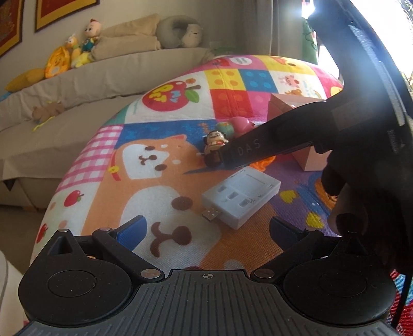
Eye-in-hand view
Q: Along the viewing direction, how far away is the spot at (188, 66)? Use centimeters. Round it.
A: about 104 cm
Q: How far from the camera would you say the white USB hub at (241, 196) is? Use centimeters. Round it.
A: about 18 cm
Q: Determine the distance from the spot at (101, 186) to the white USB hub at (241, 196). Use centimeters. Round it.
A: about 17 cm
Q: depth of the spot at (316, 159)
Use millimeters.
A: about 238 mm
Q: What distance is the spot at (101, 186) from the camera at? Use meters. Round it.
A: about 0.22 m
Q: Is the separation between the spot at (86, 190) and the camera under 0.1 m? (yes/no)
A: no
